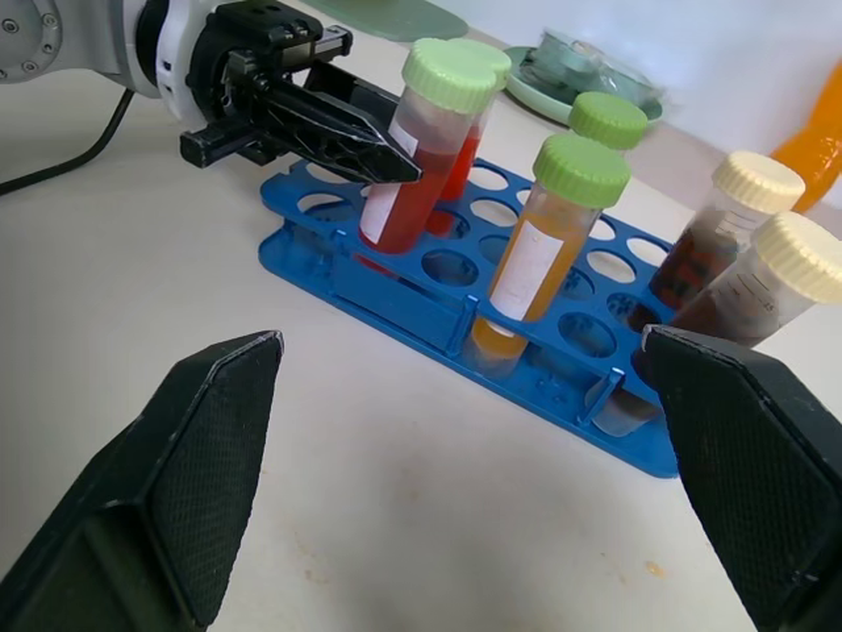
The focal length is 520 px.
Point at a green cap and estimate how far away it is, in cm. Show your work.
Location: (574, 167)
Endpoints: (541, 150), (621, 190)
Apparent size = sqrt((621 - 541)^2 + (190 - 150)^2) = 89 px
Real size ≈ 3.2 cm
Distance from the camera = focal length * real size / apparent size = 520 * 3.2 / 89 = 18.7 cm
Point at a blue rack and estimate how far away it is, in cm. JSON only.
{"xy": [422, 303], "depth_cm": 24.3}
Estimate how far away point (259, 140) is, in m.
0.225
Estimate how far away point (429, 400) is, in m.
0.246
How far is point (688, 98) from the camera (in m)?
0.580
